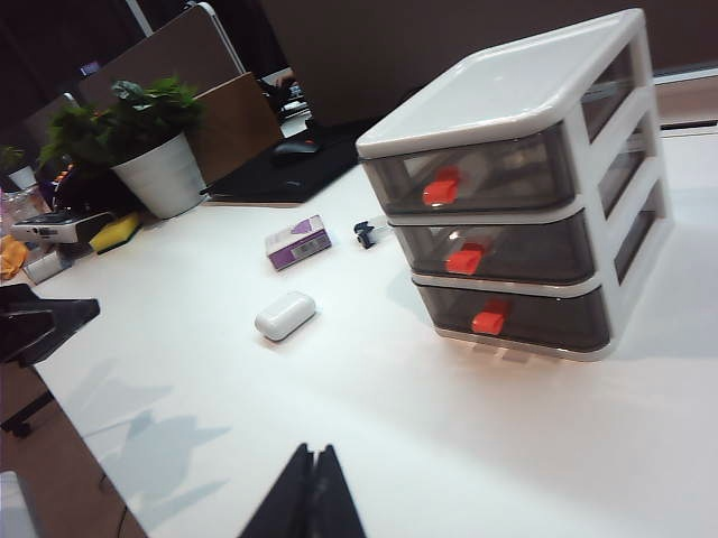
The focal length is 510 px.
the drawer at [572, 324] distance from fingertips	9.7 inches.
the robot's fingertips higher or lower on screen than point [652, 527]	Higher.
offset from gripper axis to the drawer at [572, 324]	Right by 5.1 inches / down by 4.2 inches.
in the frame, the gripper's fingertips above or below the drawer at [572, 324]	Below.
